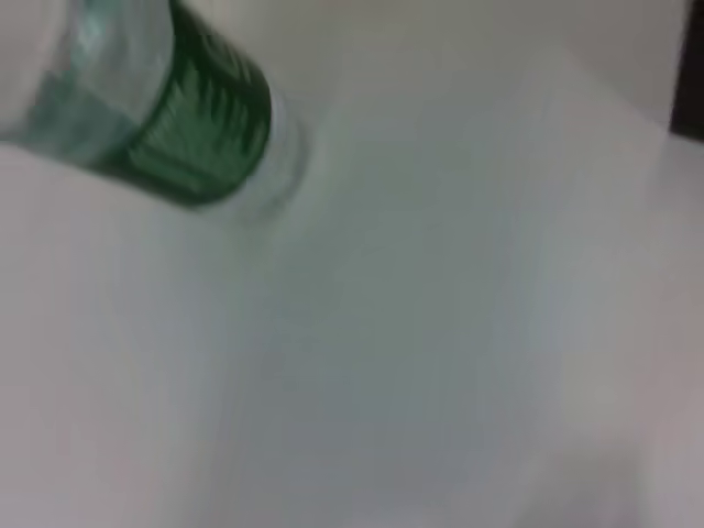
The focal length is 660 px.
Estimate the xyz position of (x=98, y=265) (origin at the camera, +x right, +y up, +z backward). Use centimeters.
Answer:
(-11.4, 0.0, -29.2)

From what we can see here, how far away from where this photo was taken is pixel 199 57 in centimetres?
19.5

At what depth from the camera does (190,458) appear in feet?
0.850

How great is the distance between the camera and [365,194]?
0.246 metres

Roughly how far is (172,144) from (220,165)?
0.074 ft

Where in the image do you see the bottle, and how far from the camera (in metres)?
(186, 111), 0.196 metres

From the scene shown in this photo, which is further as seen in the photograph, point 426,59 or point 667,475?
point 426,59

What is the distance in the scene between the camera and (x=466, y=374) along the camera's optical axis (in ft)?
0.726

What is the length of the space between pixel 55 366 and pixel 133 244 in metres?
0.065

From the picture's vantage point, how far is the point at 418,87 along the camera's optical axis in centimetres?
24.4

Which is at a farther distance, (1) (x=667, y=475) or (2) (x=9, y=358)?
(2) (x=9, y=358)

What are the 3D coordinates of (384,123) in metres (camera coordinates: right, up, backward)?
(0.009, 0.053, -0.247)

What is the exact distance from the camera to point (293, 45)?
26.8 centimetres

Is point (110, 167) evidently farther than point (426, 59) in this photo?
No

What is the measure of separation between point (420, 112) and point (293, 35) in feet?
0.219

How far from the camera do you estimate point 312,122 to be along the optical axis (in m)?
0.259

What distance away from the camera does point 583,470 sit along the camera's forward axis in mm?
203

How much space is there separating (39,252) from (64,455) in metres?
0.092
